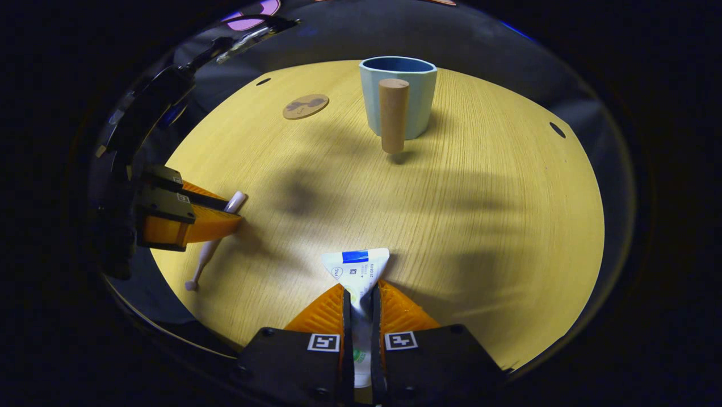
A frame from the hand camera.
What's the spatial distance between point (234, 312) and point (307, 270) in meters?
0.133 m

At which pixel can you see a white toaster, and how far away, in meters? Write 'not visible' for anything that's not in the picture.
not visible

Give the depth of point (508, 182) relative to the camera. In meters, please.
0.170 m

